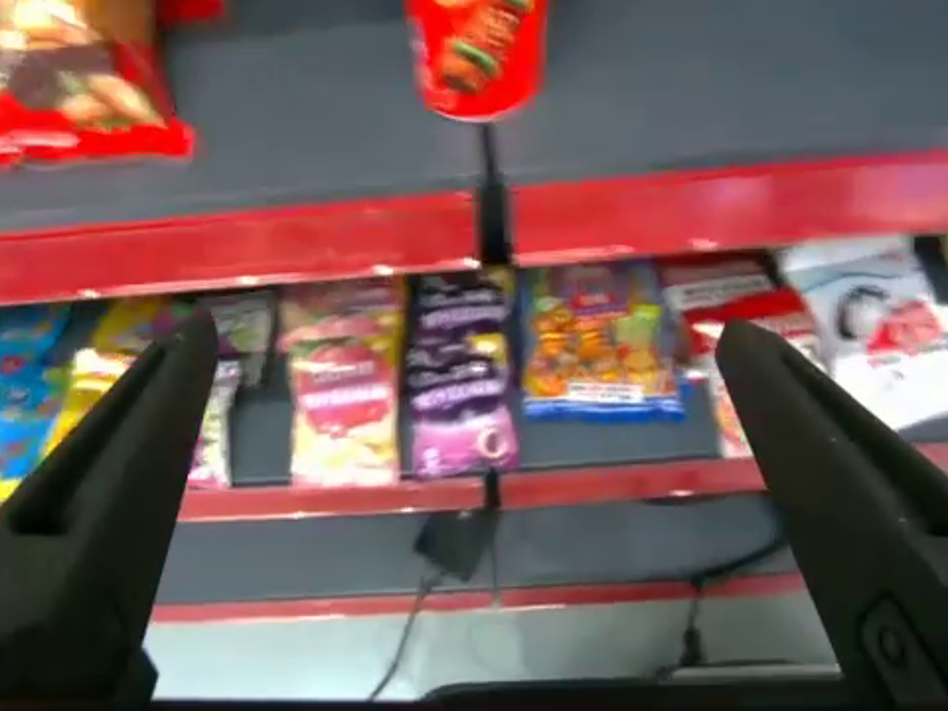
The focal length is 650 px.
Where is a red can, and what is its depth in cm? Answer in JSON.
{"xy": [478, 36], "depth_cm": 29.5}
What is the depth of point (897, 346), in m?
0.66
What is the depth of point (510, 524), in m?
1.03
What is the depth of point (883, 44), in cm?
33.5
